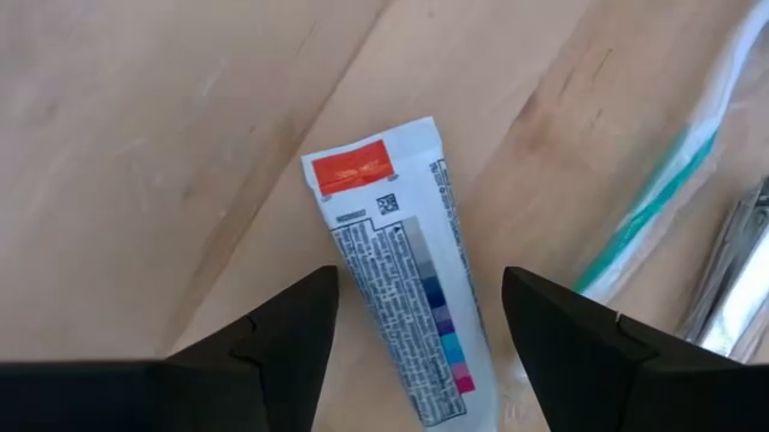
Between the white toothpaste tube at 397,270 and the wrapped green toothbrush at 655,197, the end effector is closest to the white toothpaste tube.
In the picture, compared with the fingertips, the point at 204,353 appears lower.
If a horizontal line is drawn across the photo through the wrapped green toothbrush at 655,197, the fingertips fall below it.
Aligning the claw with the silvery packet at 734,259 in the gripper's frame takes 9 centimeters right and 1 centimeter up.
